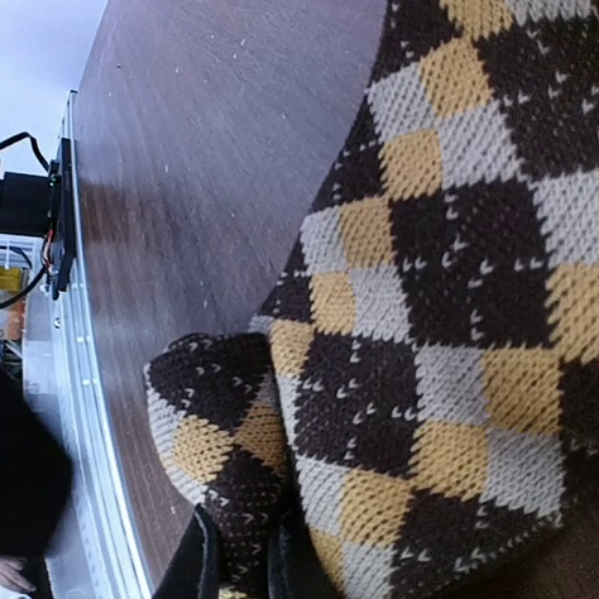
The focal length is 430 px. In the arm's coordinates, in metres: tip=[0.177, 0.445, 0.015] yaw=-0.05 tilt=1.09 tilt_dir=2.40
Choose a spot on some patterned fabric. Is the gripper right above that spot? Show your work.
Patterned fabric: pixel (447, 320)
Where the gripper would land: (255, 519)
Error right in the picture ≈ 0.052 m
Error up in the picture ≈ 0.043 m
Picture right, in the arm's axes = (cos(yaw), sin(yaw)) = (cos(-0.05), sin(-0.05)) = (0.999, -0.050)
Picture up, in the arm's axes = (-sin(yaw), cos(yaw)) = (0.050, 0.999)
Move = error right * picture right + error up * picture up = 0.052 * (0.999, -0.050) + 0.043 * (0.050, 0.999) = (0.054, 0.040) m
Target = tip + move = (0.177, 0.445) + (0.054, 0.040) = (0.231, 0.485) m
Distance to move = sqrt(0.054^2 + 0.040^2) = 0.067 m
Lined up (within 0.02 m)? 0.067 >= 0.02, so no
